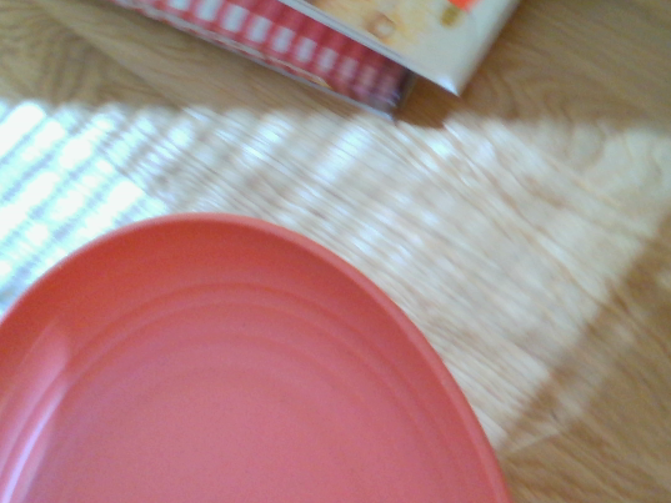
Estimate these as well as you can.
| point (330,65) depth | 36.8 cm. |
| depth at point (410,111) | 38.3 cm. |
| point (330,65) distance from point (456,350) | 14.9 cm. |
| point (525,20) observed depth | 39.4 cm. |
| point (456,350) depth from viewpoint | 35.0 cm. |
